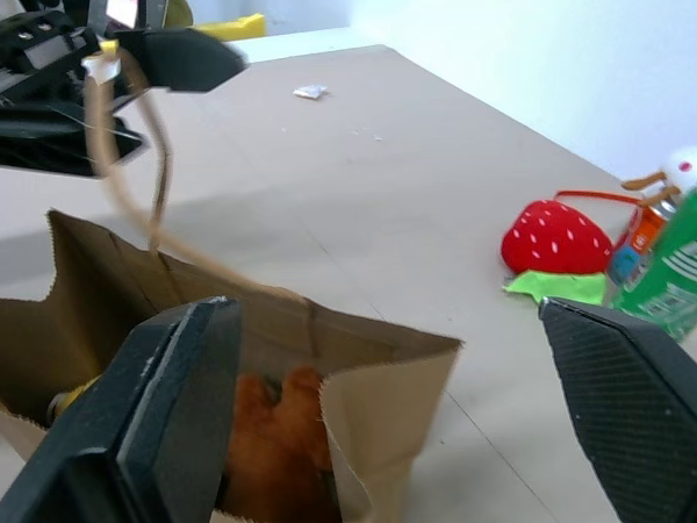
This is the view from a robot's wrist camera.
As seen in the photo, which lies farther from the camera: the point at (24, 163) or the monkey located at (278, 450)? The monkey located at (278, 450) lies farther out.
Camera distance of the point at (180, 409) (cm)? It's 6.3 cm away.
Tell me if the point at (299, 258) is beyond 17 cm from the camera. Yes
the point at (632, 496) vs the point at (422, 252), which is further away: The point at (422, 252) is further away.
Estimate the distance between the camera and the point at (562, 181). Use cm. Maybe 50.9 cm.
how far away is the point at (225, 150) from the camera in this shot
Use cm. The point at (225, 150) sits about 51.0 cm away.
